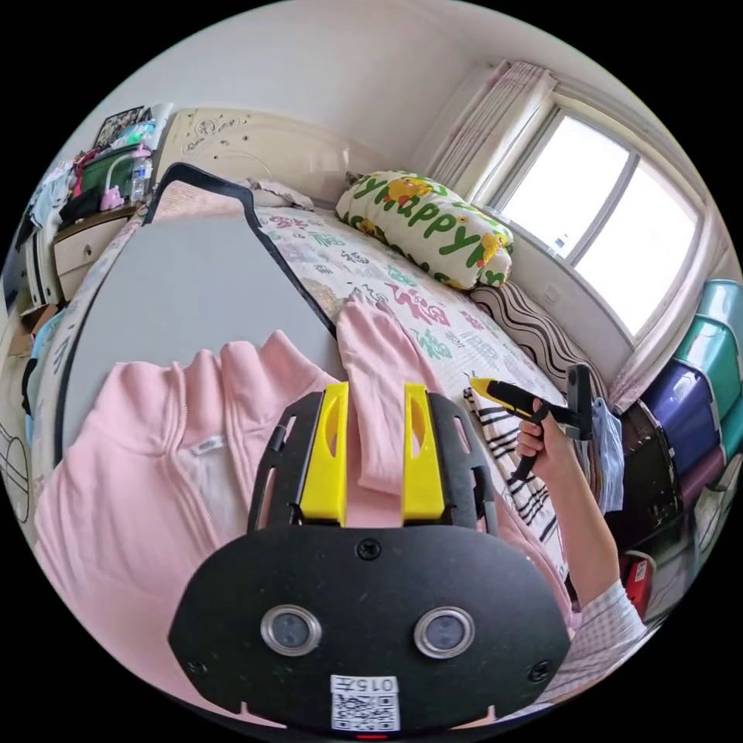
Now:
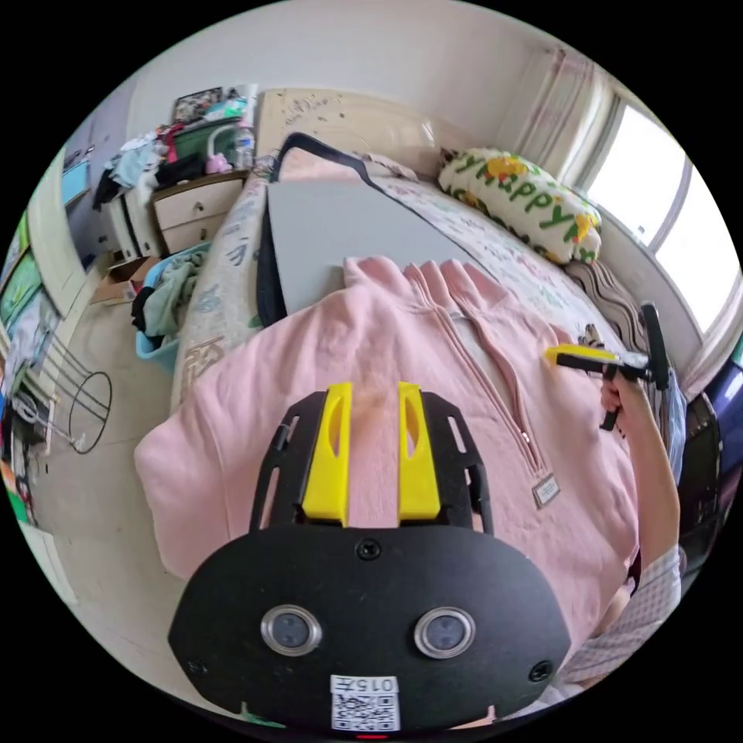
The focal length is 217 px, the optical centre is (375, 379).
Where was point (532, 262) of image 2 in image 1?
[425, 297]
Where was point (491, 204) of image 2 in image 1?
[389, 231]
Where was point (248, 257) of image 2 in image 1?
[65, 357]
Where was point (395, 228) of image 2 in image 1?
[223, 285]
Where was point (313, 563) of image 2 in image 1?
on the gripper
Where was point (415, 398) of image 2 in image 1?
moved
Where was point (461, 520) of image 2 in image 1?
on the gripper
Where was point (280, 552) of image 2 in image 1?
on the gripper
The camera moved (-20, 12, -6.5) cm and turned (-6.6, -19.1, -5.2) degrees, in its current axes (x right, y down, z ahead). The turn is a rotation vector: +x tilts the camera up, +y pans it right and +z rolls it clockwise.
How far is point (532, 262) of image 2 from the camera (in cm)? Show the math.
Match in image 1: (425, 297)
Lens distortion: too large to triangulate
Depth by eye ~ 66.4 cm
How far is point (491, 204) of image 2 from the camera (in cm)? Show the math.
Match in image 1: (389, 231)
Lens distortion: too large to triangulate
Depth by eye ~ 88.7 cm
